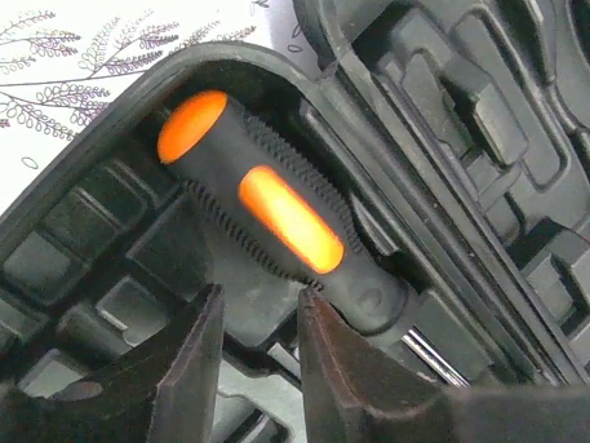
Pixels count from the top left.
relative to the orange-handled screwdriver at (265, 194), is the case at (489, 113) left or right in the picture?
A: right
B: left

A

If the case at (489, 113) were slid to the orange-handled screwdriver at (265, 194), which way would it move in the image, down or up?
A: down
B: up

A

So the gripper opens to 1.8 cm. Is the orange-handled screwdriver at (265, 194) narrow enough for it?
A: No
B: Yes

A

